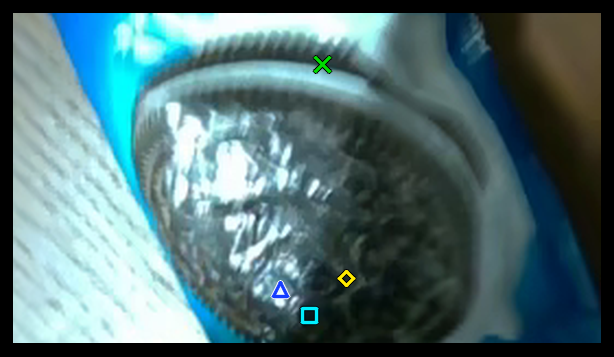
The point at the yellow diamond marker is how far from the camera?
8.6 cm

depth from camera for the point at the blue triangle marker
8.8 cm

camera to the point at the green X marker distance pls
8.3 cm

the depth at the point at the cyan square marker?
8.8 cm

